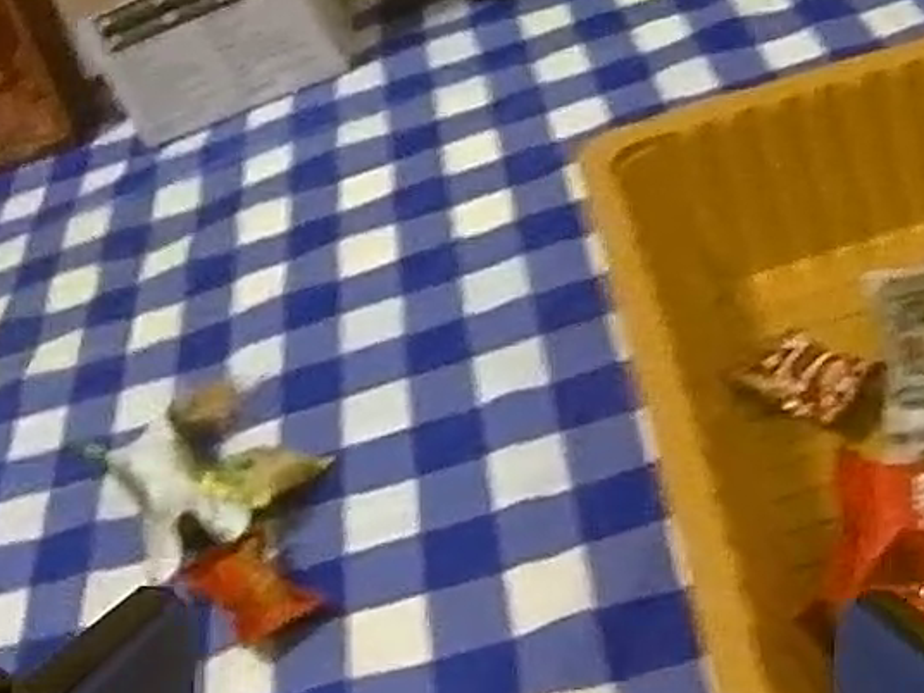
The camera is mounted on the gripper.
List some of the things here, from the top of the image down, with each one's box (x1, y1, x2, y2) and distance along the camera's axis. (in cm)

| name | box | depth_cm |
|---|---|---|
| wrapped candy | [731, 331, 883, 429] | 42.1 |
| wrapped candy | [169, 378, 243, 453] | 51.8 |
| wrapped candy | [203, 445, 333, 517] | 45.4 |
| red candy packet | [184, 528, 326, 645] | 42.2 |

